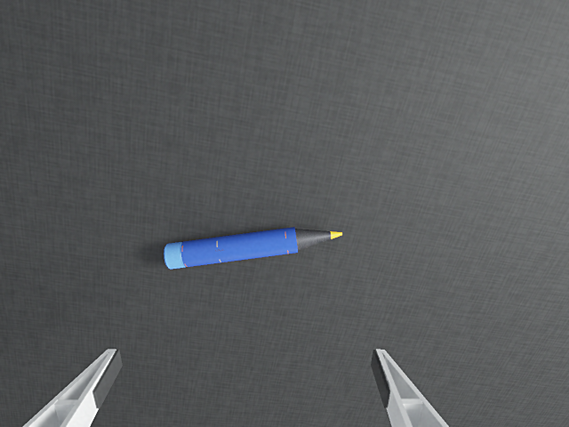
Determine the left-right offset of the marker from the fingertips. Answer in centimeters.
Answer: left by 1.0 cm
Determine the left-right offset of the surface at [219, 166] from the fingertips.
[A] right by 2.3 cm [B] left by 2.3 cm
Answer: [B] left by 2.3 cm
Determine the left-right offset of the surface at [316, 233] from the fingertips.
[A] left by 3.5 cm [B] right by 3.5 cm
Answer: [B] right by 3.5 cm
Determine the left-right offset of the surface at [379, 230] from the fingertips.
[A] left by 7.7 cm [B] right by 7.7 cm
Answer: [B] right by 7.7 cm
How far forward of the tool tip is the surface at [379, 230], along the tool axis?
[A] 16.6 cm [B] 25.7 cm [C] 10.7 cm
Answer: [C] 10.7 cm
How far forward along the approach axis does the marker sit relative to the gripper's fingertips?
[A] 16.6 cm [B] 30.5 cm [C] 56.0 cm [D] 9.0 cm
Answer: [D] 9.0 cm
